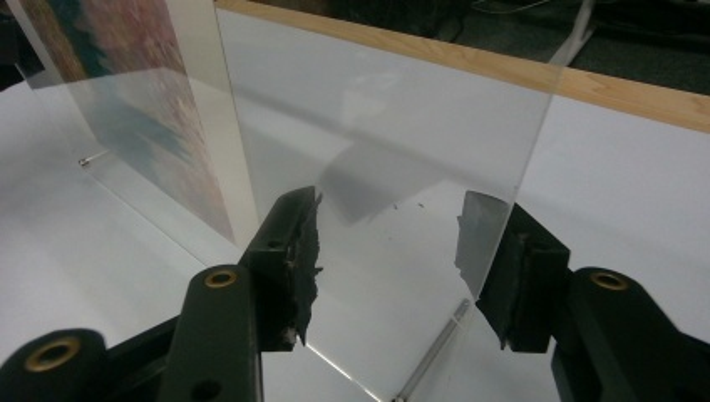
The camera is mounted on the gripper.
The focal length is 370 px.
How far from the camera would you say the surface at (586, 307) is?
~2.4 inches
How far from the camera would you say the surface at (47, 297) is?
~9.3 inches
How far would I have to move to get from the surface at (99, 190) to the surface at (692, 206) in a straight line?
~16.6 inches
From where this photo was taken, how far away is the surface at (99, 190)?
~11.7 inches
Compute the depth of the surface at (25, 304) in camera coordinates.
~9.2 inches
What's the distance to the surface at (692, 206) from the camera position?
~8.5 inches
Which of the surface at (476, 354) and the surface at (570, 335) is the camera farther from?
the surface at (476, 354)
